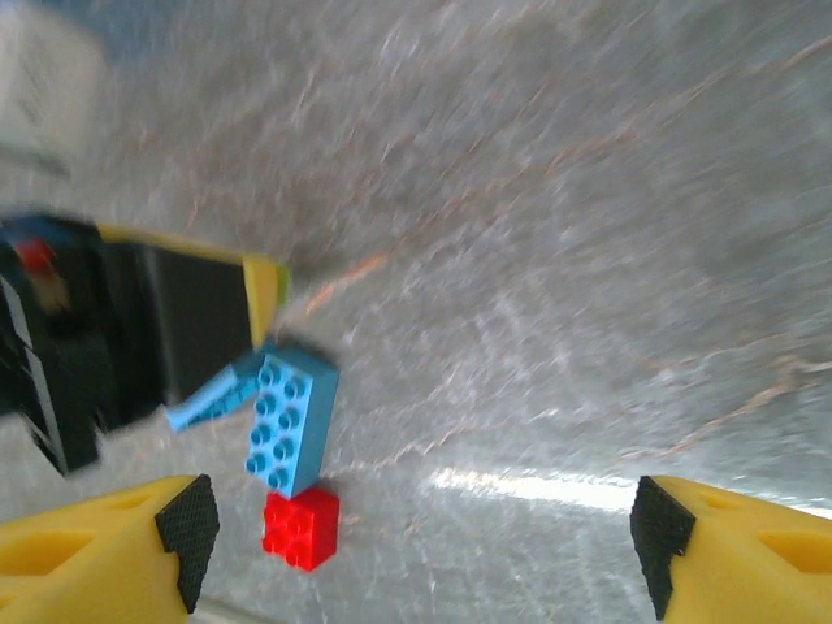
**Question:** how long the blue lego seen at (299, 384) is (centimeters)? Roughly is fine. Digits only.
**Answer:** 7

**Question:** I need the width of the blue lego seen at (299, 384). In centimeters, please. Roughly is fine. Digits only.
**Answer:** 4

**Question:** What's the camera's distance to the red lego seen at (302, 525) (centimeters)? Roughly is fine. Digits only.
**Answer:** 24

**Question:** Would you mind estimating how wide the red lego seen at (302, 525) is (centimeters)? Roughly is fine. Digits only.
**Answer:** 4

